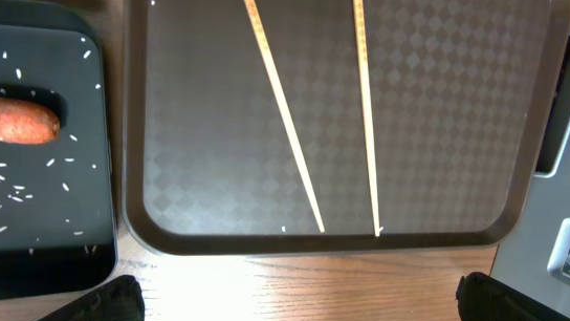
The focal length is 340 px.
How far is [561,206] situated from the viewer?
1.120 ft

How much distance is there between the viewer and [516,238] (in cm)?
38.4

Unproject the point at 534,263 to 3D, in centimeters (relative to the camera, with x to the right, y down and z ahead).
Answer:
(27.9, 11.5, 36.1)

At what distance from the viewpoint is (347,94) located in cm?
30.4

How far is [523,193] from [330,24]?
0.289 m

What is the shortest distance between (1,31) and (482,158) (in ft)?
1.398

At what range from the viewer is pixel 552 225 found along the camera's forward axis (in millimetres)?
347

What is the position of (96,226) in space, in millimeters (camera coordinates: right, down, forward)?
(-145, 51, 266)

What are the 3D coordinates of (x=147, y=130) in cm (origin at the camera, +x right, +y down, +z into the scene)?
(-10.5, -2.3, 26.6)

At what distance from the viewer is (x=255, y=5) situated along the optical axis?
0.884ft

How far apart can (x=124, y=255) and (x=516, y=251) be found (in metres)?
0.417

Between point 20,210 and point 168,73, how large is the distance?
0.479ft

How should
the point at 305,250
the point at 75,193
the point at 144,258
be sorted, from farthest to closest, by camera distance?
the point at 305,250, the point at 144,258, the point at 75,193

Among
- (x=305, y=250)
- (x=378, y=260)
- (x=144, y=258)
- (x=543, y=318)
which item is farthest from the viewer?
(x=378, y=260)

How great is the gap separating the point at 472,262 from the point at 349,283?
6.25 inches

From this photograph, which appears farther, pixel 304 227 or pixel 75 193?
pixel 304 227

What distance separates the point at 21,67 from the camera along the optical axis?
236 millimetres

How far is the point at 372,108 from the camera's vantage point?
0.313m

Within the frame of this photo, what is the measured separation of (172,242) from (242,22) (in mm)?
186

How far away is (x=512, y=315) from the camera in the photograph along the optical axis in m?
0.069

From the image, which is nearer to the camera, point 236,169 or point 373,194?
point 236,169

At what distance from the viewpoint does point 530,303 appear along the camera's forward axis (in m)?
0.069

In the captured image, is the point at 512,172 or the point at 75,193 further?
the point at 512,172
